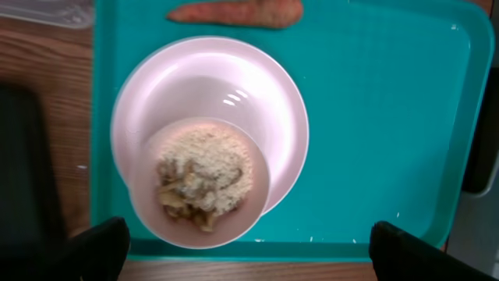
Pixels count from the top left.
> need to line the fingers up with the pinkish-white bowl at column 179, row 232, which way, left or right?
left
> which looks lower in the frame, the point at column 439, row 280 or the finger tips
the point at column 439, row 280
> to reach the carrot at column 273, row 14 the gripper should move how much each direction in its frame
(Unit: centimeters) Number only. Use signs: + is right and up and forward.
[2.1, 7.5, 18.3]
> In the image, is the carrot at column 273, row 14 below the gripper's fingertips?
no
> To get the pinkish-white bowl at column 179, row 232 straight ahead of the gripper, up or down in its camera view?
down
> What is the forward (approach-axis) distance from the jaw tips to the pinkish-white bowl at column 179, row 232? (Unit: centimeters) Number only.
10.1
